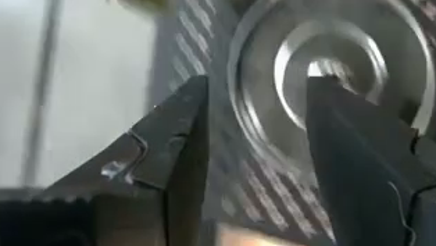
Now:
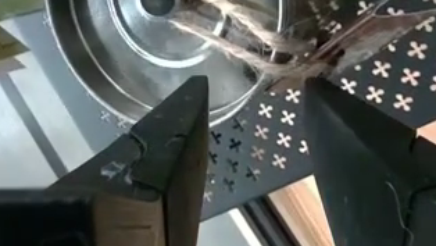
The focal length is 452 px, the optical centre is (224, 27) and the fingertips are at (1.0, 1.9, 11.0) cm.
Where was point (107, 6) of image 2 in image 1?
[275, 56]
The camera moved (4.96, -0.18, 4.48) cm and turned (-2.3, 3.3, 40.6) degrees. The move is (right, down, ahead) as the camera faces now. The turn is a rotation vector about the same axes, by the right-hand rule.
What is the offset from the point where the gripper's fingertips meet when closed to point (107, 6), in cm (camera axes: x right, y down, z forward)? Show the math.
Same point in image 1: (275, 56)
Lens distortion: small
Without the rotation = (275, 56) rotated by (2.3, -3.3, -40.6) degrees = (251, 8)
Disparity in x = 251 − 107 = 144 px
Pixels from centre = 251 − 224 = 27 px
Depth = (focal length × move right − pixels from centre × move ahead) ÷ disparity = (452 × 4.96 − 27 × 4.48) ÷ 144 = (2241.92 − 120.96) ÷ 144 = 2120.96 ÷ 144 = 14.7 cm
Right of the camera = (x − centre x) × depth ÷ focal length = (107 − 224) × 14.7 ÷ 452 = -3.8 cm
Down from the camera = (y − centre y) × depth ÷ focal length = (6 − 27) × 14.7 ÷ 452 = -0.7 cm
From the fingertips = (right, down, depth) − fingertips = (-3.8, -0.7, 14.7) − (1.0, 1.9, 11.0) = (-4.8, -2.6, 3.7) cm
Would the fingertips close on that exact spot? no
